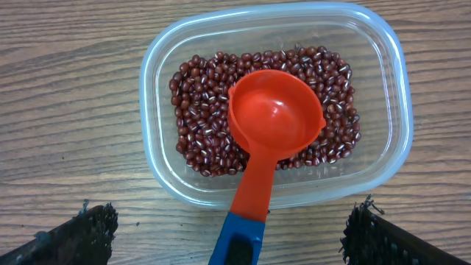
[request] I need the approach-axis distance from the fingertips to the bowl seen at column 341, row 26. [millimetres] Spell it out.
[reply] Ninety-three millimetres
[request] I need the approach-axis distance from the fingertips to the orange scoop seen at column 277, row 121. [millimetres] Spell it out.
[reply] Ninety millimetres
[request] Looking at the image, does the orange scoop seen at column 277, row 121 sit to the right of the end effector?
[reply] Yep
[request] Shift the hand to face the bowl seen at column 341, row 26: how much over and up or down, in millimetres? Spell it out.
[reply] Right by sixty-eight millimetres, up by sixty-nine millimetres
